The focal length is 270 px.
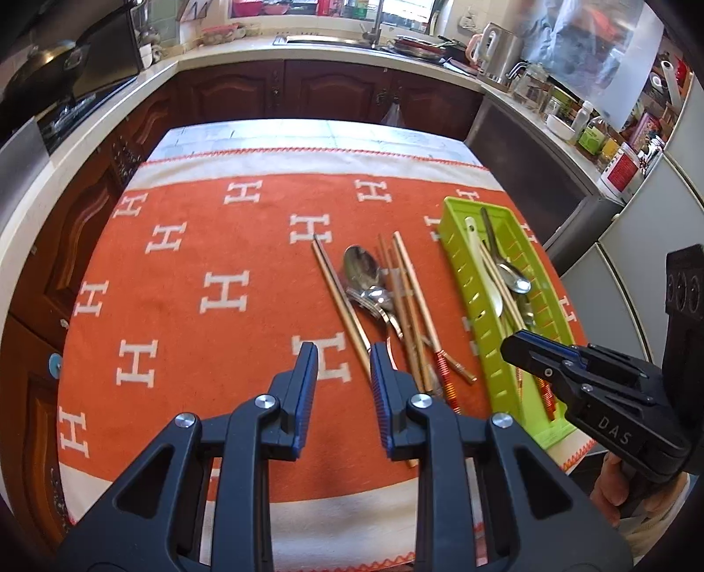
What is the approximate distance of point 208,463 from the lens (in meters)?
0.063

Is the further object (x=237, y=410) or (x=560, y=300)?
(x=560, y=300)

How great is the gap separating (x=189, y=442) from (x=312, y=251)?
9.48 inches

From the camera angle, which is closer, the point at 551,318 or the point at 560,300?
the point at 551,318

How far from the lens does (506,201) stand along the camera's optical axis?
0.424 metres

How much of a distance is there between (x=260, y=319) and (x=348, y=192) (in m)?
0.207

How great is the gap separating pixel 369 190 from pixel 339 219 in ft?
0.254

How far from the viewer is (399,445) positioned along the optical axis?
66 mm

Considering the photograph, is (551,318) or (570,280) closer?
(551,318)

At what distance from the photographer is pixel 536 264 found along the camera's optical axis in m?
0.278

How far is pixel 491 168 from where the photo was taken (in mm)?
831

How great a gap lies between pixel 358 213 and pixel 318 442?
10.16 inches

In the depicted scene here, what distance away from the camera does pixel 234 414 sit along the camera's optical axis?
0.070 meters

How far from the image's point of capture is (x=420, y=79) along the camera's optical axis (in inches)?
29.02

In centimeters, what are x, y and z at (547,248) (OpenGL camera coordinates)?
(60.0, 8.2, -63.4)

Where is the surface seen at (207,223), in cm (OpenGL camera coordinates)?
(-16.0, 6.2, -28.4)

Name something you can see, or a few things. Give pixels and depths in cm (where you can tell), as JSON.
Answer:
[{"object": "pale stone countertop", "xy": [308, 48], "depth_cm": 60.3}, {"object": "red-labelled white canister", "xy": [620, 169]}, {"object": "white bowl", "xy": [559, 125]}, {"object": "steel electric kettle", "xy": [497, 53]}]

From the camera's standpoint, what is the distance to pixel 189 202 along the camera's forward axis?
0.984 ft
